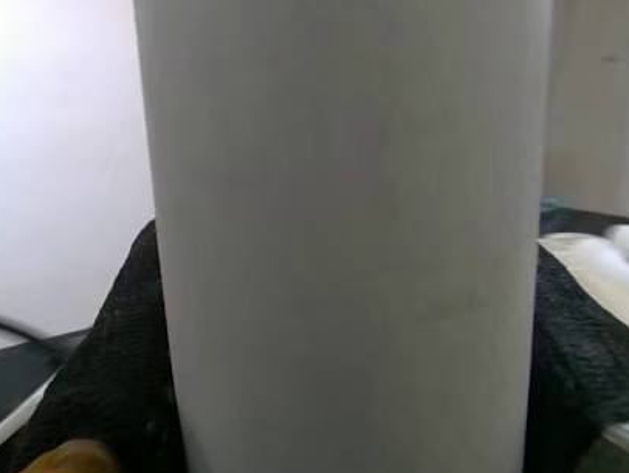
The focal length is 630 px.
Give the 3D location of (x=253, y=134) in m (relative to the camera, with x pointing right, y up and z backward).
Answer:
(-0.005, 0.009, -0.052)

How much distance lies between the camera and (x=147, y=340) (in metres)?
0.06

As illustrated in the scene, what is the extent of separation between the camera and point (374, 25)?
53 millimetres

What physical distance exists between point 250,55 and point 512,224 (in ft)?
0.09

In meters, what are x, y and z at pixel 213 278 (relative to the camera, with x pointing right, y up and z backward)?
(-0.009, -0.004, -0.055)

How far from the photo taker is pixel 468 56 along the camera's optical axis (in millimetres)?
55

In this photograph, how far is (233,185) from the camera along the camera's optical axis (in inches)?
2.08

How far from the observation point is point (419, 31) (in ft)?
0.17

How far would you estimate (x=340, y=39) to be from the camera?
5.2cm

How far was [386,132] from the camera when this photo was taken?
0.171 ft

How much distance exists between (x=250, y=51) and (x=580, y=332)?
42mm

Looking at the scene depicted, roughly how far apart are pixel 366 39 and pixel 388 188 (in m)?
0.01

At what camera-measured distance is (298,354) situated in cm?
5.3

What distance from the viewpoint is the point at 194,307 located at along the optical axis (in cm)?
5.6

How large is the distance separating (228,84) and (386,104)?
0.044ft

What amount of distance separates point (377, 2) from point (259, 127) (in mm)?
15

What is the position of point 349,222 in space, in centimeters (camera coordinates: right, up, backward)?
(0.3, 0.1, -5.2)
